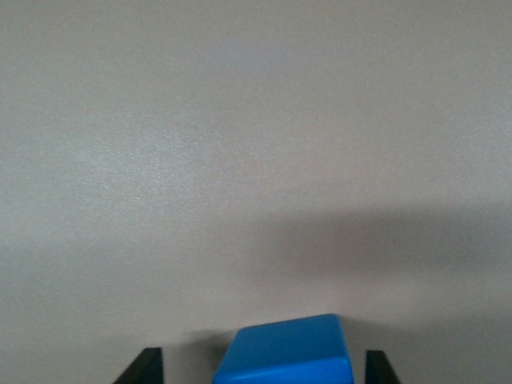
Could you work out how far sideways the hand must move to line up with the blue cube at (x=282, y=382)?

right by 0.7 cm

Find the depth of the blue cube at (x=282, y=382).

12.6 cm

